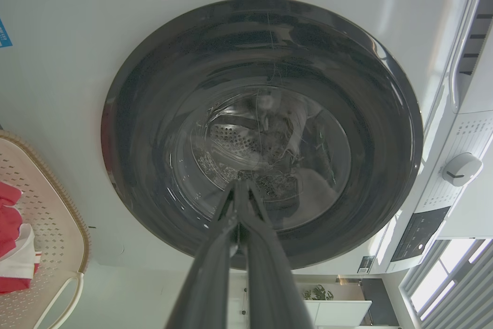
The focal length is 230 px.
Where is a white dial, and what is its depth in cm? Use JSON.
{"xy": [462, 169], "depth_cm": 34.4}
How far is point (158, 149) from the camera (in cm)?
37.6
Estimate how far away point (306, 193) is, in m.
0.443
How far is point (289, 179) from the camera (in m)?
0.447
